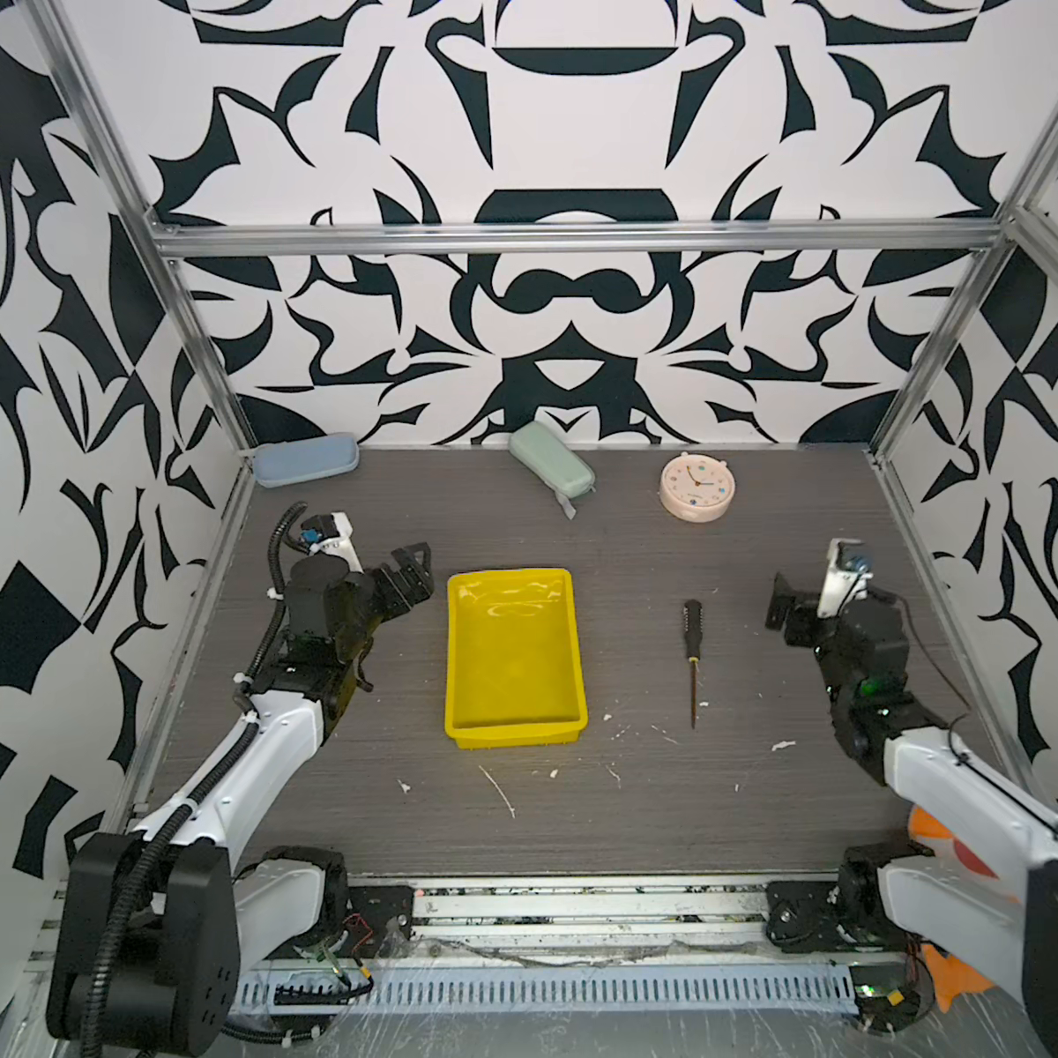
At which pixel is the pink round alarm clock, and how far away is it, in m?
(696, 488), 1.142 m
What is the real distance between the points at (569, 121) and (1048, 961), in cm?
94.4
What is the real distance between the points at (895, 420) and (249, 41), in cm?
113.3
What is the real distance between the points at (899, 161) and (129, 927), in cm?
114.9
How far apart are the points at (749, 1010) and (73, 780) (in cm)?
80.6
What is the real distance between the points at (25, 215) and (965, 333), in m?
1.276
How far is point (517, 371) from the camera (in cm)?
115.3
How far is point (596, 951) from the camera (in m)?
0.741
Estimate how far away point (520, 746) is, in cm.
89.6
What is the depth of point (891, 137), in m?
0.867
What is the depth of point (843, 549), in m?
0.746
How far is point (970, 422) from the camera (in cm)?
104.0
